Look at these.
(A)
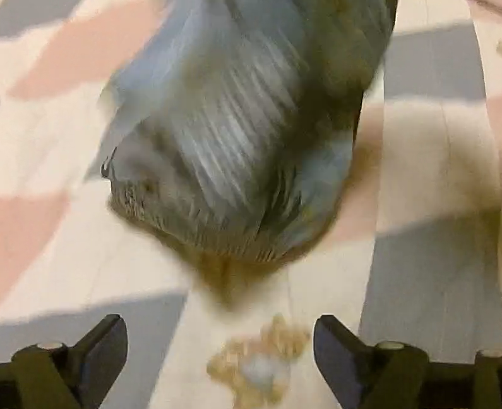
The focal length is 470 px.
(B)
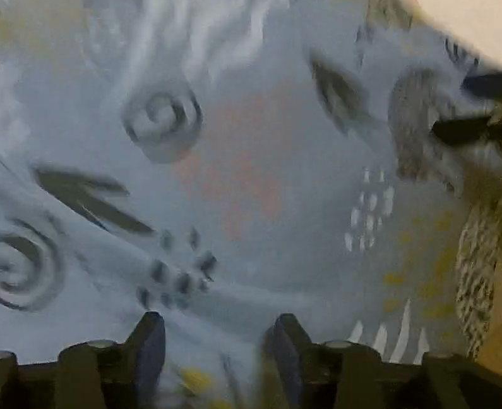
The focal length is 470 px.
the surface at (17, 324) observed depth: 15.2 centimeters
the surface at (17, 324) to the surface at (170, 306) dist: 5.8 centimeters
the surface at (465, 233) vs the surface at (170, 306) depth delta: 7.5 centimeters
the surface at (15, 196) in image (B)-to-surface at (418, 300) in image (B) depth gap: 5.3 centimeters
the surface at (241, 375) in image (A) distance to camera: 27.0 centimeters
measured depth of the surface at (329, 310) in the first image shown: 30.1 centimeters
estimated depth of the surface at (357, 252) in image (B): 21.6 centimeters
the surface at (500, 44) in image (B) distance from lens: 34.8 centimeters
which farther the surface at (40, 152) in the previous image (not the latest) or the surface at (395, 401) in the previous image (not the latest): The surface at (40, 152) in the previous image (not the latest)
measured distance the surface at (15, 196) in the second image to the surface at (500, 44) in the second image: 38.0 centimeters
